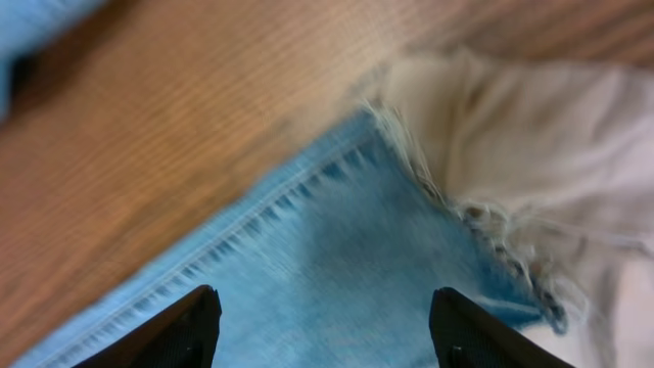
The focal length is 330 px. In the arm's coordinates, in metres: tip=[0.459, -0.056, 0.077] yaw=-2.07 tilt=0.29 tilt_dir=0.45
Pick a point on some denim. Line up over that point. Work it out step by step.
Denim: at (325, 257)
Going straight down, the gripper lands at: (360, 213)
Error right in the picture ≈ -0.018 m
Error up in the picture ≈ -0.027 m
Picture right, in the arm's axes = (cos(yaw), sin(yaw)) = (cos(-2.07), sin(-2.07)) = (-0.479, -0.878)
Picture up, in the arm's axes = (-sin(yaw), cos(yaw)) = (0.878, -0.479)
Move = error right * picture right + error up * picture up = -0.018 * (-0.479, -0.878) + (-0.027) * (0.878, -0.479) = (-0.015, 0.029) m
Target = tip + move = (0.459, -0.056) + (-0.015, 0.029) = (0.444, -0.027) m
Length of the move = sqrt((-0.015)^2 + 0.029^2) = 0.033 m
Lined up to begin with (within 0.02 m)? 0.033 >= 0.02, so no
